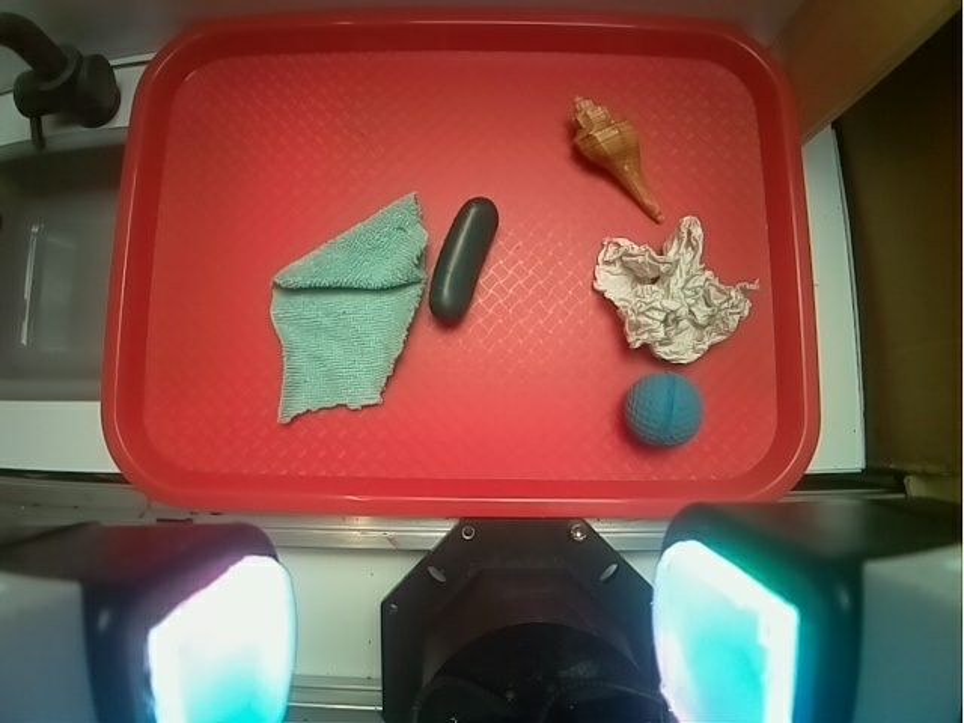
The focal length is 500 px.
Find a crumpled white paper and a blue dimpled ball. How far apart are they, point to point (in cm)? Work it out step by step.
Crumpled white paper: pixel (671, 286), depth ≈ 25.5 cm
Blue dimpled ball: pixel (665, 411), depth ≈ 24.3 cm
Difference in the image plane ≈ 6.4 cm
Depth difference = 25.5 − 24.3 = 1.2 cm
Straight-line distance = √(difference in the image plane² + depth difference²) = √(6.4² + 1.2²) = 6.5 cm
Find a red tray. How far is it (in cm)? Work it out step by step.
Position in the image: (451, 454)
Opposite edges: (115, 264), (808, 264)
Size in pixels = 808 − 115 = 693 px
True size ≈ 38.1 cm
Distance from the camera = focal length × true size / size in pixels = 500 × 38.1 / 693 = 27.5 cm
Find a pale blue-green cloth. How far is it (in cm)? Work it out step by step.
Position in the image: (348, 317)
Opposite edges: (345, 232), (360, 408)
Size in pixels = √((360 − 345)² + (408 − 232)²) = 177 px
True size ≈ 9.6 cm
Distance from the camera = focal length × true size / size in pixels = 500 × 9.6 / 177 = 27.1 cm
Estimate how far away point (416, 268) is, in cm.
26.6
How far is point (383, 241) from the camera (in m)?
0.268
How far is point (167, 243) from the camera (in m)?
0.278
